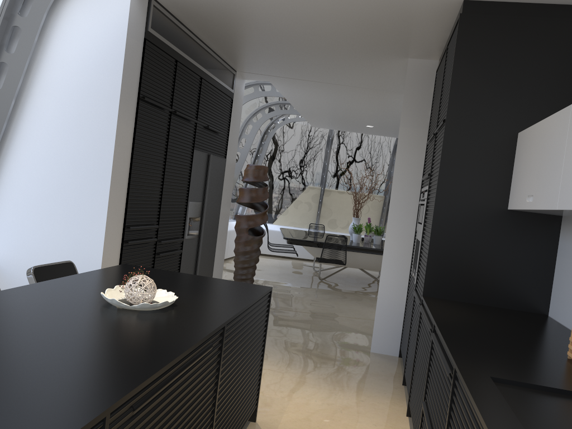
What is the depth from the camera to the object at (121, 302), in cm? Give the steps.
Opposite edges: (100, 292), (177, 299)
Actual size across the view: about 35.0 cm
Size in pixels = sqrt((177 - 100)^2 + (299 - 292)^2) = 77 px
Focal length: about 500 px
Distance = focal length * actual size / size in pixels = 500 * 35.0 / 77 = 227.3 cm
